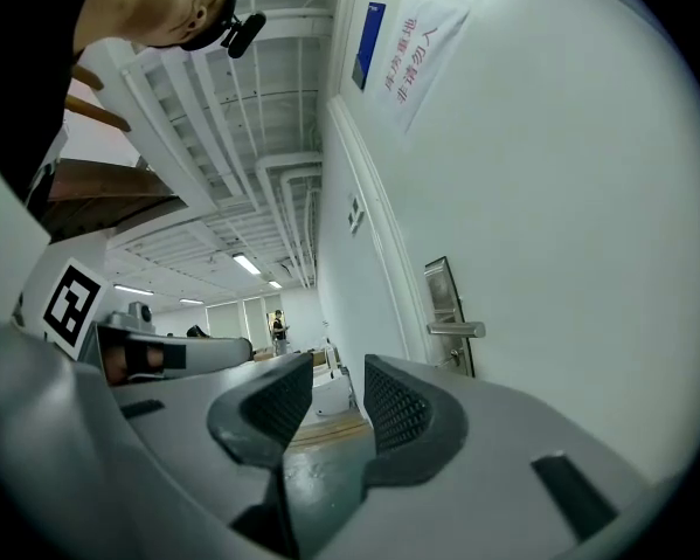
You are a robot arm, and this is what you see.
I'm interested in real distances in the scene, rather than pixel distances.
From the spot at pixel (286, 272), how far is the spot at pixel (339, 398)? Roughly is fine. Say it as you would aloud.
Two hundred fifty-one centimetres.

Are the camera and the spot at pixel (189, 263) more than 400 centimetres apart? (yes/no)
No.

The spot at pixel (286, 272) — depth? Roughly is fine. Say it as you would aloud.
Three hundred forty-six centimetres.

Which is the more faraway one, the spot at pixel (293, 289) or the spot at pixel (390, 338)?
The spot at pixel (293, 289).

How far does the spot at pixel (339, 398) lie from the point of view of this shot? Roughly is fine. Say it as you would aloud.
One hundred eighty-four centimetres.

